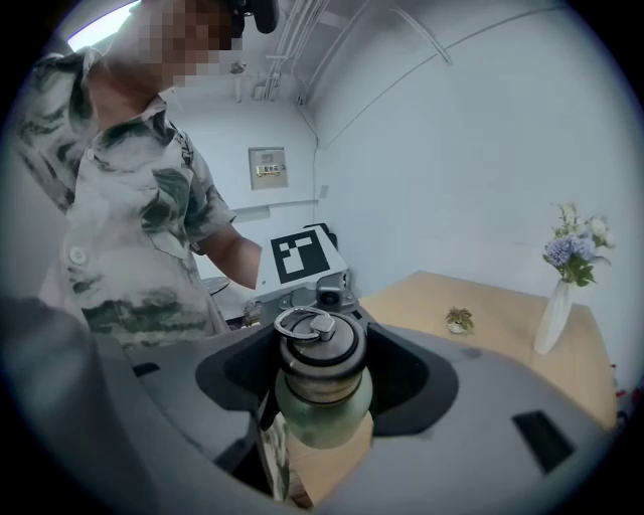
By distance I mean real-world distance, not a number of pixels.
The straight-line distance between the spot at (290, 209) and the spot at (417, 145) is 1631 millimetres.
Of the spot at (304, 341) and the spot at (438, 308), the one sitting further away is the spot at (438, 308).
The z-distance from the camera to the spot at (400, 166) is 951 millimetres.
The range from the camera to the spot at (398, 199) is 1043 millimetres.
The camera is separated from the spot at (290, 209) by 2009 millimetres.
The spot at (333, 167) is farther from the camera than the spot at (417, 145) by 911 millimetres.
